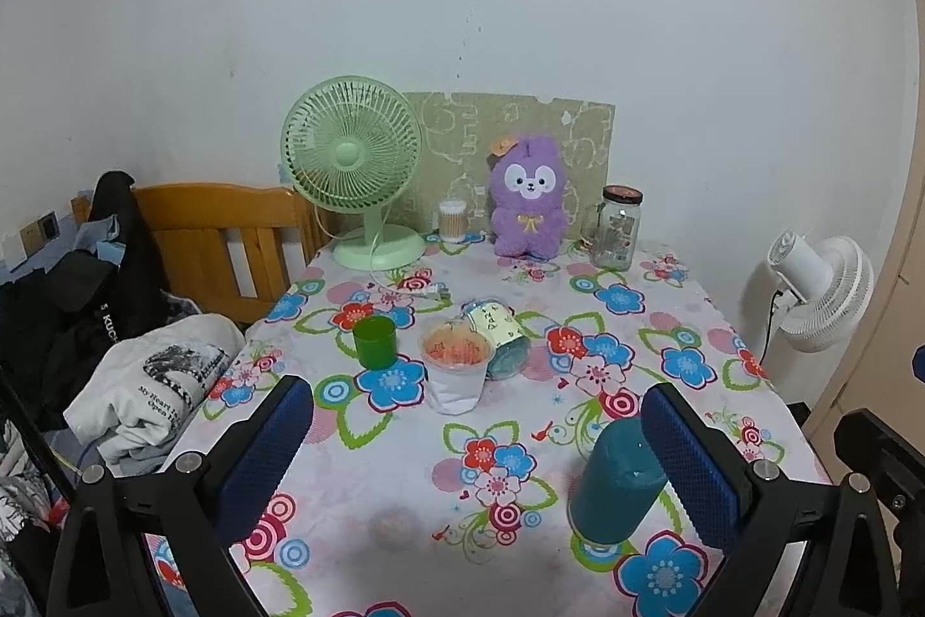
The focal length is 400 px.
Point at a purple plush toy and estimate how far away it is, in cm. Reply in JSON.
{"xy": [528, 204], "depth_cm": 67.9}
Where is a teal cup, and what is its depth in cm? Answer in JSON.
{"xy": [618, 479], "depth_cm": 21.3}
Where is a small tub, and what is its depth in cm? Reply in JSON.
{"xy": [453, 219], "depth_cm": 75.0}
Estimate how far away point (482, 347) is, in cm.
38.7
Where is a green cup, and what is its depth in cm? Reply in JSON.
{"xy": [374, 342], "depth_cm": 42.6}
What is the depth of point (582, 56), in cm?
64.6
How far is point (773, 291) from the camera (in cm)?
84.6
